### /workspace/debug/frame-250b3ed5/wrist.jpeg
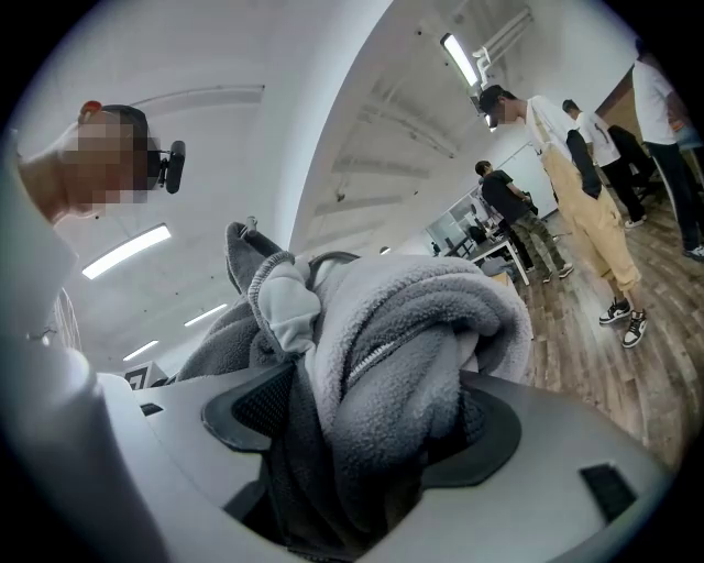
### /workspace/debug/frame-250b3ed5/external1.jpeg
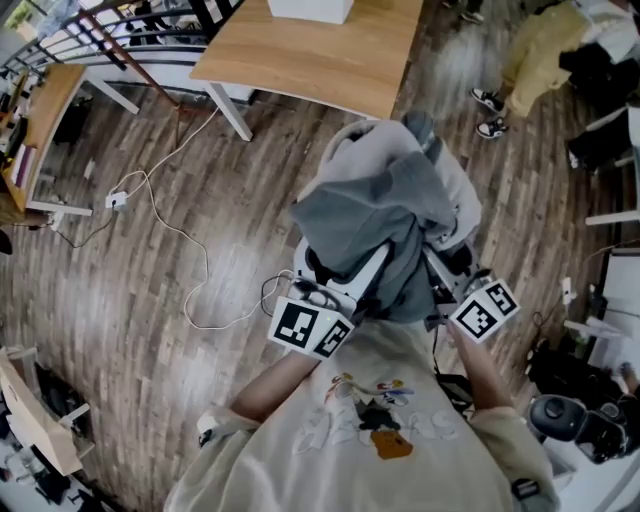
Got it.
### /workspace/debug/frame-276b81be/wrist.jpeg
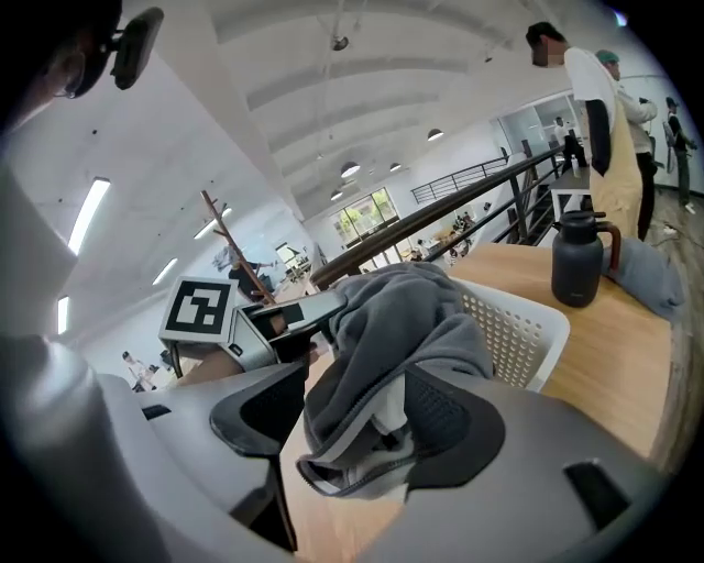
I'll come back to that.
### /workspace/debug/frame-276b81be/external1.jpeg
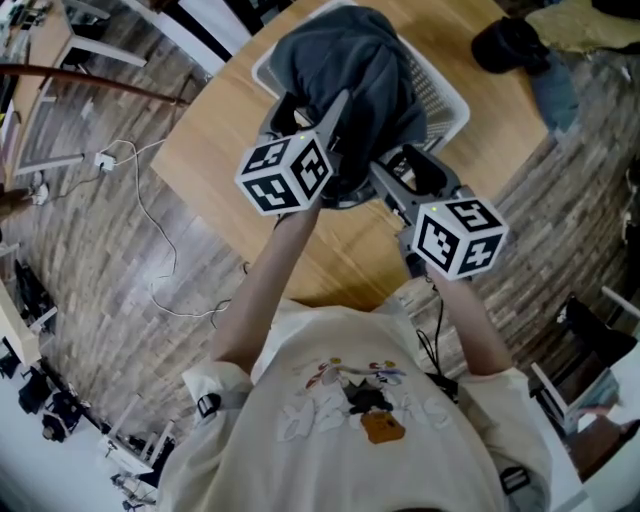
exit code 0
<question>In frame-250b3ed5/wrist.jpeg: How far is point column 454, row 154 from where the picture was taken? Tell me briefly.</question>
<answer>The depth of point column 454, row 154 is 4.32 m.</answer>
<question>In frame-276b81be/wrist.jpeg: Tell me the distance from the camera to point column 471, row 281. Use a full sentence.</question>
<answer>The distance from the camera to point column 471, row 281 comes out to 0.54 m.</answer>
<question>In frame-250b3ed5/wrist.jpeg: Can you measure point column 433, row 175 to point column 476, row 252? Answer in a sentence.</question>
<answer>Between point column 433, row 175 and point column 476, row 252, the distance is 4.55 m.</answer>
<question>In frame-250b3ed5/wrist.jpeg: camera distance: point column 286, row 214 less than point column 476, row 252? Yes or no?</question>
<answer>yes</answer>
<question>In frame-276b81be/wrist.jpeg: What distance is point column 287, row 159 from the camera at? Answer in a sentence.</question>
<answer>The photo places point column 287, row 159 at a depth of 3.39 m.</answer>
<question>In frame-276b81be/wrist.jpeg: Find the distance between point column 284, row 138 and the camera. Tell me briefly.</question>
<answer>Point column 284, row 138 is at a depth of 2.66 m.</answer>
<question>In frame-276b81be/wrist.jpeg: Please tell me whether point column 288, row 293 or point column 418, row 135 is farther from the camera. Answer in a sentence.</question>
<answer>Of point column 288, row 293 and point column 418, row 135, the more remote from the camera is point column 418, row 135.</answer>
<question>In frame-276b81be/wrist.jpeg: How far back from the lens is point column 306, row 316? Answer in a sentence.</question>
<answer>The distance between the lens and point column 306, row 316 is 0.16 m.</answer>
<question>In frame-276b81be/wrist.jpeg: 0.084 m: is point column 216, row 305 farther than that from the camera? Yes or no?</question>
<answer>yes</answer>
